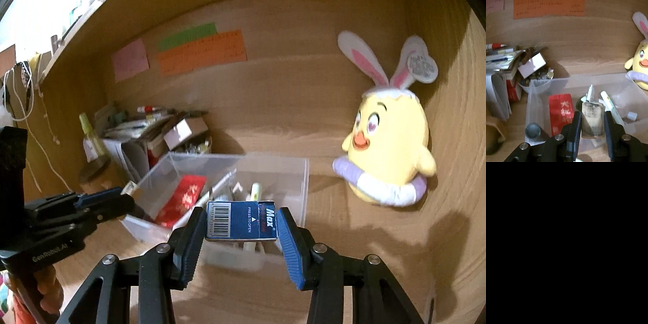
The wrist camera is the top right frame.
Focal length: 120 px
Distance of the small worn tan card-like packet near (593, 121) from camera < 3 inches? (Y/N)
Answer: N
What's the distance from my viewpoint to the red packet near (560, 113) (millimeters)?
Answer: 250 millimeters
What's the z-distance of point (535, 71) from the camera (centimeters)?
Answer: 33.1 centimeters
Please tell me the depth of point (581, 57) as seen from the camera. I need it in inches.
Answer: 15.3 inches
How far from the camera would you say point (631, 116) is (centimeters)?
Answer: 24.6 centimeters
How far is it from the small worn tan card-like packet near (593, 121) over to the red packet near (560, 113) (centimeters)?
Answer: 14.6 centimeters
